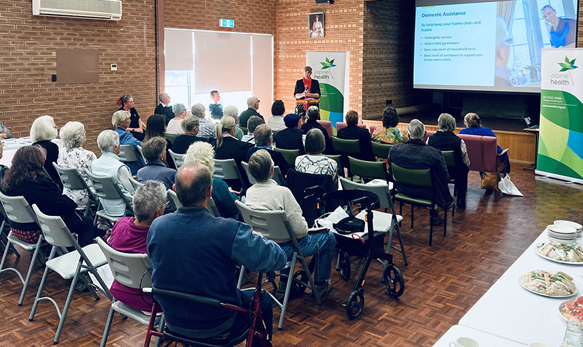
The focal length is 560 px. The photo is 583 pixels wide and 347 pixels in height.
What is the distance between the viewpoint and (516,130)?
1060cm

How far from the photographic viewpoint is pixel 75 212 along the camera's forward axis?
458 centimetres

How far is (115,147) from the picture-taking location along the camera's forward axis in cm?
519

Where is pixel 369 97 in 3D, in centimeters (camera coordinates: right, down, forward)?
(174, -169, 1240)

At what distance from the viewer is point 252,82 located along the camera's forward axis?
13070mm

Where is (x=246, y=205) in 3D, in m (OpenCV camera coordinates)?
(-0.31, 0.22, 3.87)

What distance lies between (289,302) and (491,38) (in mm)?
8870

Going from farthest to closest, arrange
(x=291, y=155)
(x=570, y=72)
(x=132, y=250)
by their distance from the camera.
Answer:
(x=570, y=72) > (x=291, y=155) > (x=132, y=250)

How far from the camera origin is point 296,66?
1320cm

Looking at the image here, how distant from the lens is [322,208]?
17.3 feet

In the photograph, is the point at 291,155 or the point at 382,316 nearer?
the point at 382,316

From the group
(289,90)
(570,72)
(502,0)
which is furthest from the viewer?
(289,90)

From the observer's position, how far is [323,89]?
495 inches

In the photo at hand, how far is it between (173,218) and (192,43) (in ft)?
31.2

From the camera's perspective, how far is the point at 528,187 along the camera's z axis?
326 inches

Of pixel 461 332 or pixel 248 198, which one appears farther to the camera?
pixel 248 198

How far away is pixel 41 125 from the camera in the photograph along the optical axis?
5648 mm

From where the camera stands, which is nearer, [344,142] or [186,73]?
[344,142]

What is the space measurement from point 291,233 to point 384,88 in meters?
9.60

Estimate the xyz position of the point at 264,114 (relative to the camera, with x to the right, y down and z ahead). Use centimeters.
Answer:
(-65, -142, 1352)

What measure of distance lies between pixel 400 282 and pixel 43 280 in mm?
2668

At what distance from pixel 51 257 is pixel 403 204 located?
4.47 metres

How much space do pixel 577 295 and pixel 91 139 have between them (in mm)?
9039
